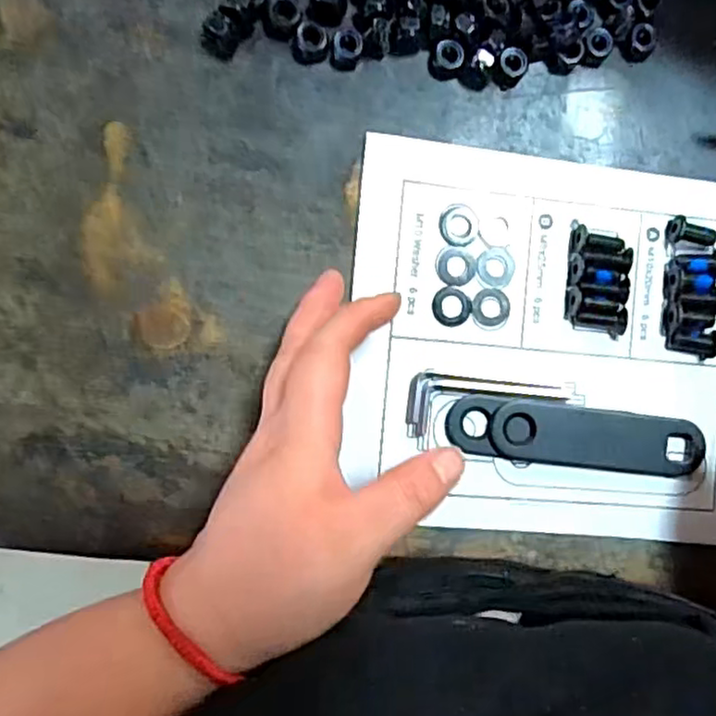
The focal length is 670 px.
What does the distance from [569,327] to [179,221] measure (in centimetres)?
19.9

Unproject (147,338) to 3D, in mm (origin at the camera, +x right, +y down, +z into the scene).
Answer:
(-97, -9, 335)

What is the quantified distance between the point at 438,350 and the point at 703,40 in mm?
220

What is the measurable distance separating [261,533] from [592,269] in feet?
0.667

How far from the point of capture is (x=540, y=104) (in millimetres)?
335

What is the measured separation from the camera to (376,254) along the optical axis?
33.1cm

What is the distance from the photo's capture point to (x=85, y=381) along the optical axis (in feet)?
1.102

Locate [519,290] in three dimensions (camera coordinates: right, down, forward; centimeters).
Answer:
(8.3, -3.5, 33.2)

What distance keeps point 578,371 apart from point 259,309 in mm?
163

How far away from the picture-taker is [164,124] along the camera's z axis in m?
0.335

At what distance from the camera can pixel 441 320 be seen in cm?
33.2

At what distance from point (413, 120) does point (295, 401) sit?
16.3cm

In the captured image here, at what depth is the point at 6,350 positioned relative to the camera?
0.336 metres

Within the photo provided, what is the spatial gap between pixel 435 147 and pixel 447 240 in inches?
1.86

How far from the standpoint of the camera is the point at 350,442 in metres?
0.329

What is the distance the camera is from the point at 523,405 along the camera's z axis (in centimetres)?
32.8

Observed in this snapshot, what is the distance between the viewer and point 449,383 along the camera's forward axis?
1.086 feet

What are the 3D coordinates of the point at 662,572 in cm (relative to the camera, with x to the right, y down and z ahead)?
(16.2, 11.4, 33.2)
